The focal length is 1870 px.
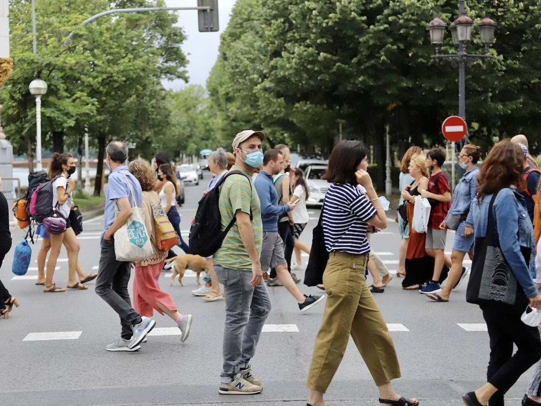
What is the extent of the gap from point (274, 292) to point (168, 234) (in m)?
6.35

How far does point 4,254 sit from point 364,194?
8.68m

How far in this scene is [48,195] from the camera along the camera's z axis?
2261 cm

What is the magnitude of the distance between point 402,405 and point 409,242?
36.4ft

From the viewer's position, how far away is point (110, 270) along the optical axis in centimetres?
1599

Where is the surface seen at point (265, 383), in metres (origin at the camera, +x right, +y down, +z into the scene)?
(-0.04, 1.29, 13.41)

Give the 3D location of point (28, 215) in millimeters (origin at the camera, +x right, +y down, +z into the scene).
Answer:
(-2989, 153, 23110)

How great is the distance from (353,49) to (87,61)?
895cm

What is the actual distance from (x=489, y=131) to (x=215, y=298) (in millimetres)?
50974

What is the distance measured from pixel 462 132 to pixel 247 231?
33.5 metres

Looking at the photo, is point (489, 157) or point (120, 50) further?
point (120, 50)

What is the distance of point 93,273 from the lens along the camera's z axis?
2569cm

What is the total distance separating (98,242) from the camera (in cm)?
3715

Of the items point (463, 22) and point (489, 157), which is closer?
point (489, 157)

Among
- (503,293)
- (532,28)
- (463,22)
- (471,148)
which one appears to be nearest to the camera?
(503,293)

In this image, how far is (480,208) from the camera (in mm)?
11303

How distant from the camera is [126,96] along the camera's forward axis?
7425 centimetres

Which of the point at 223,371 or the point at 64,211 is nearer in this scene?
the point at 223,371

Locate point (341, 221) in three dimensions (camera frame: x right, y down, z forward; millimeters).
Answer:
(424, 112, 11169)

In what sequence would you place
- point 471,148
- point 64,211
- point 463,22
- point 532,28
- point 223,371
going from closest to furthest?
point 223,371 < point 471,148 < point 64,211 < point 463,22 < point 532,28

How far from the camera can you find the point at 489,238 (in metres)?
11.0

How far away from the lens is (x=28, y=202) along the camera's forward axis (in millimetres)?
23047

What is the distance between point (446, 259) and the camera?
74.0ft
